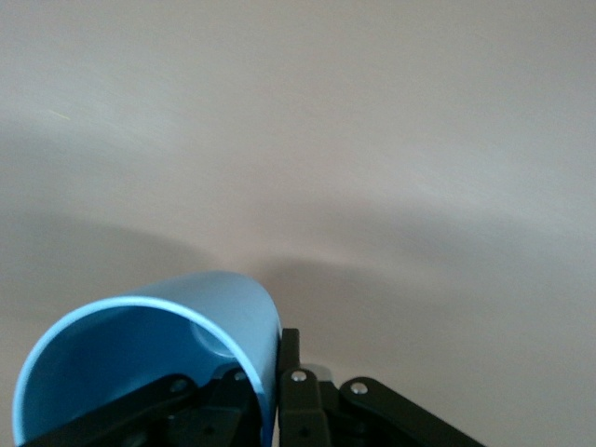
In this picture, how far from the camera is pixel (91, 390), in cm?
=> That's 13.8 cm.
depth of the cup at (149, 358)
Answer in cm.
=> Close to 17.2 cm.
